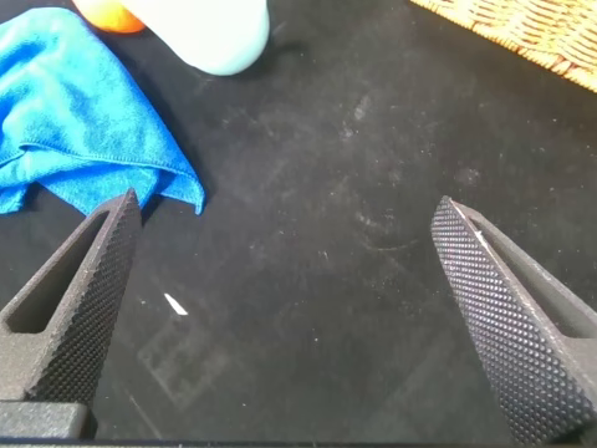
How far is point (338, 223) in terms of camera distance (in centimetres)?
26.2

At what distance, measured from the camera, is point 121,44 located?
327 mm

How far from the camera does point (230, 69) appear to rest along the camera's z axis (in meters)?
0.27

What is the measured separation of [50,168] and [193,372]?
0.591 feet

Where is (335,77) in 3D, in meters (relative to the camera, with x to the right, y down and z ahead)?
(0.025, -0.102, 0.287)

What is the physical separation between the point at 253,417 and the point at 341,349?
6.8 centimetres

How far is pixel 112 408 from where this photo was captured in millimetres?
256

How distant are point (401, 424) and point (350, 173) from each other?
15.1cm

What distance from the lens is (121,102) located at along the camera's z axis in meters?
0.28

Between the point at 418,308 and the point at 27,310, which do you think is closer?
the point at 27,310

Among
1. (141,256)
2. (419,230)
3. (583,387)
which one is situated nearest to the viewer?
(583,387)

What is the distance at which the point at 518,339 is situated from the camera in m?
0.08

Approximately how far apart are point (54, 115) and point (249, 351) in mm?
221

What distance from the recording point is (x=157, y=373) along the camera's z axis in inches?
10.12

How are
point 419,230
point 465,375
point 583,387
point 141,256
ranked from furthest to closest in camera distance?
point 141,256 → point 419,230 → point 465,375 → point 583,387

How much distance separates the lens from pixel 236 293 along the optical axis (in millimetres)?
261

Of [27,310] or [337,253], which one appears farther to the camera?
[337,253]

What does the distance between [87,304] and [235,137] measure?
0.22m

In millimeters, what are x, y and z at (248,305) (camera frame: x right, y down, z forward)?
(-33, 52, 258)

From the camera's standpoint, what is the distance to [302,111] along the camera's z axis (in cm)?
28.5

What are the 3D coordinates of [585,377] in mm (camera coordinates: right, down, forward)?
(46, 25, 69)

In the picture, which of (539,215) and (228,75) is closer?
(539,215)

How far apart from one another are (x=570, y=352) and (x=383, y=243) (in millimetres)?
182
